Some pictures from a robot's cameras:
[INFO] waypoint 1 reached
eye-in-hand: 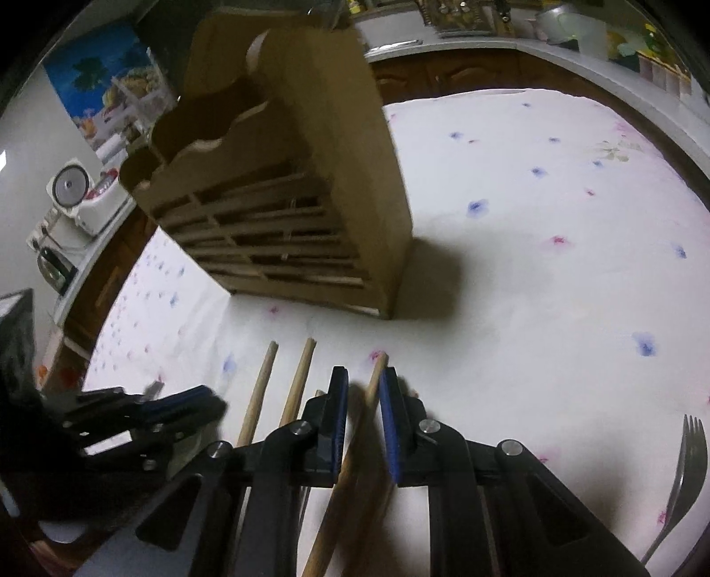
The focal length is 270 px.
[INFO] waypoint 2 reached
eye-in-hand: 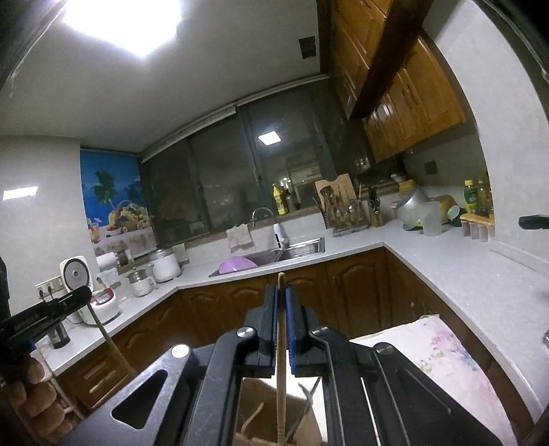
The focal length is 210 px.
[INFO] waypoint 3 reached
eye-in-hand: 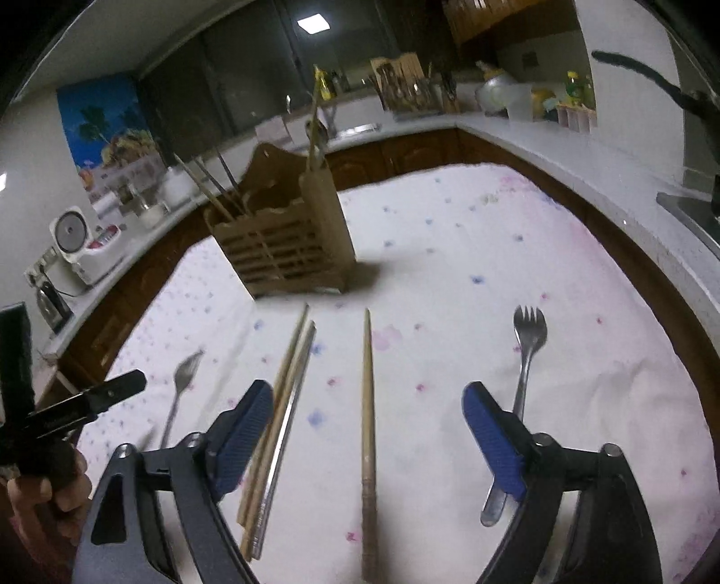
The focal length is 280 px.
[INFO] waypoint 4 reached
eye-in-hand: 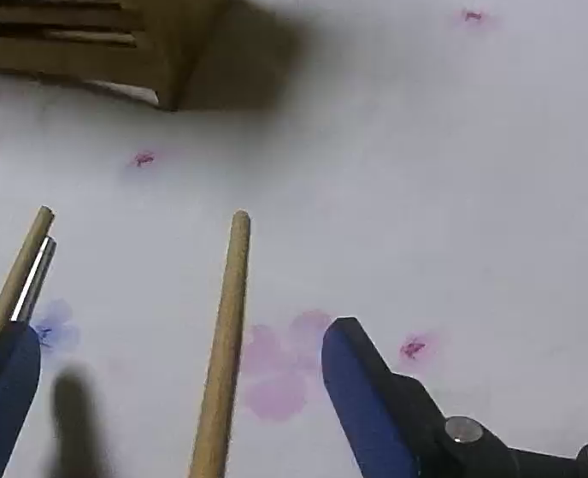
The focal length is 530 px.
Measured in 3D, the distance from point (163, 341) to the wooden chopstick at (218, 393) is 20 mm.
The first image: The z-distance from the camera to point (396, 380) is 106 mm.
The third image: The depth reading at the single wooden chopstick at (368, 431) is 184 mm.
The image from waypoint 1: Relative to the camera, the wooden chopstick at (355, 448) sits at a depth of 112 mm.
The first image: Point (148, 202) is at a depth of 119 mm.
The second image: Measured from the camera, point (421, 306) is 625 mm away.
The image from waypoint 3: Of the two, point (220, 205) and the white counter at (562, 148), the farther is the white counter at (562, 148).
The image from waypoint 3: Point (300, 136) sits 1515 mm from the camera.
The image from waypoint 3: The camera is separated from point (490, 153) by 682 mm.
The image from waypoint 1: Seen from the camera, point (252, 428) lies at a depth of 131 mm.
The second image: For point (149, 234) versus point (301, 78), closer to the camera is point (301, 78).
